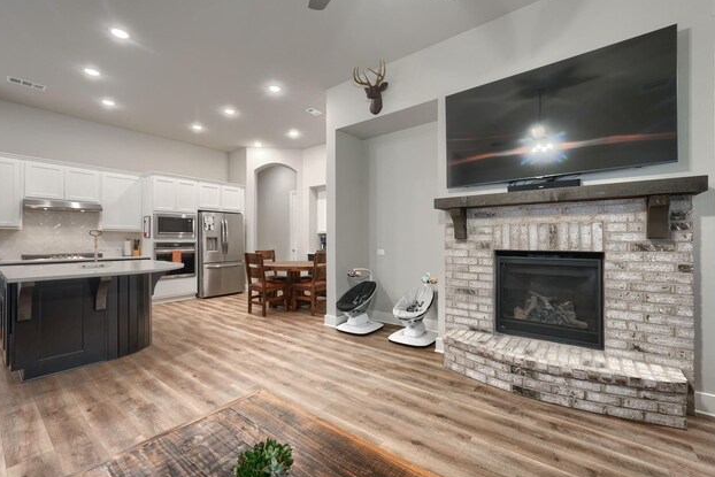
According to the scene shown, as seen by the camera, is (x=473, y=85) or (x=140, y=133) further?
(x=140, y=133)

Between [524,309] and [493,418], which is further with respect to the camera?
[524,309]

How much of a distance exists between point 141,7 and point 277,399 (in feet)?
11.6

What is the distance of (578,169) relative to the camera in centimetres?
252

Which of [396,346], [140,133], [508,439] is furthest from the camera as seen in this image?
[140,133]

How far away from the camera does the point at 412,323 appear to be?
3626 mm

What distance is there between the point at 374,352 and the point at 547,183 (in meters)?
2.29

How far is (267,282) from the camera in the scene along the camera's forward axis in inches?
199

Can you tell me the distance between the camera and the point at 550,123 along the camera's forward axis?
2655 mm

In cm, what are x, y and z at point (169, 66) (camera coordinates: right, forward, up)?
(-229, 382, 210)

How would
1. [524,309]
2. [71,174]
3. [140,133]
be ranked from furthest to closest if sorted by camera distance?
[140,133]
[71,174]
[524,309]

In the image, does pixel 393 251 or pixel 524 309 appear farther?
pixel 393 251

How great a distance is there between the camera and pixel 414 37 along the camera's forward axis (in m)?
3.28

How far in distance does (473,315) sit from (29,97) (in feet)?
22.3

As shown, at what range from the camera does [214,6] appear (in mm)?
2843

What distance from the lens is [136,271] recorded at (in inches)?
111

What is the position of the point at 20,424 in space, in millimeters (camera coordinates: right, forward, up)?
(-2187, 2034, -1207)

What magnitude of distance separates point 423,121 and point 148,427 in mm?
3947

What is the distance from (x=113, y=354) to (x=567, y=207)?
14.6ft

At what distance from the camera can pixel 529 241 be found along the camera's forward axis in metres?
2.80

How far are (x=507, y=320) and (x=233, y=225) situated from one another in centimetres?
555

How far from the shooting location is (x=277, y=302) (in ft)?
17.2

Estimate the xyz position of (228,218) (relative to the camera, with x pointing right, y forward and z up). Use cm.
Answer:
(-270, 657, 41)
